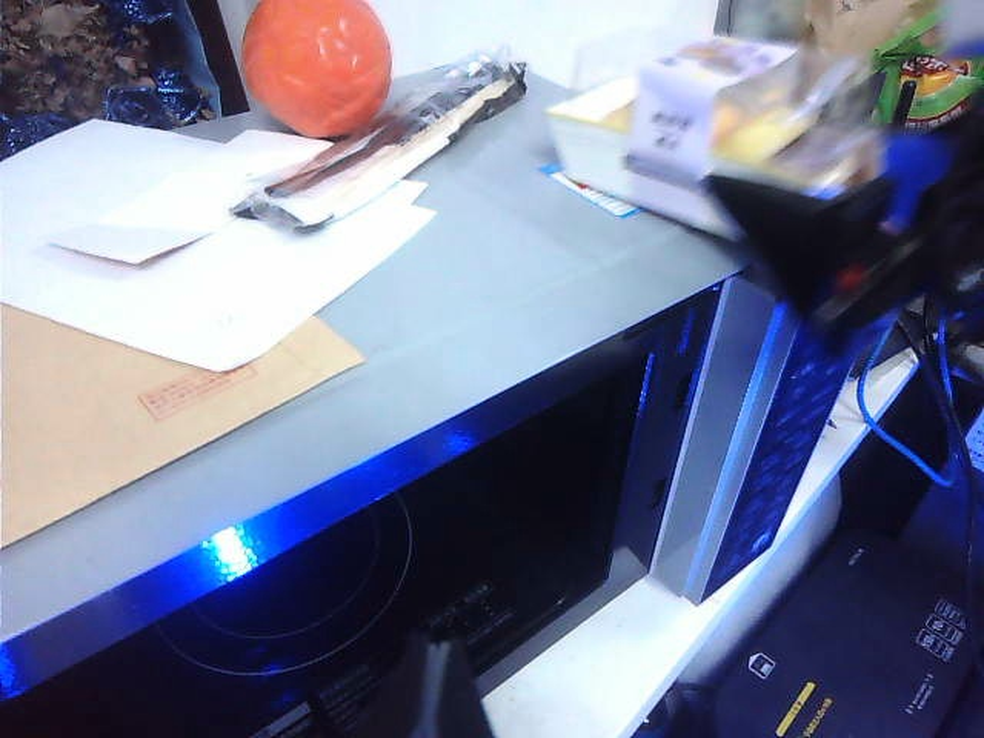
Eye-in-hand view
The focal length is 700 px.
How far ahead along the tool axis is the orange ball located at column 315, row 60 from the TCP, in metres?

about 0.300 metres

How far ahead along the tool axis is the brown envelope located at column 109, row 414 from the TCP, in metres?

about 0.120 metres

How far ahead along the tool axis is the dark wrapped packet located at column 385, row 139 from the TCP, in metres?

about 0.310 metres

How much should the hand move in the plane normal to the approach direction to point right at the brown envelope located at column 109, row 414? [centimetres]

left by 11.6 centimetres, down by 3.9 centimetres

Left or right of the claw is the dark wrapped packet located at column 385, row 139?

left

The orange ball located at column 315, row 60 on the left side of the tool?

yes

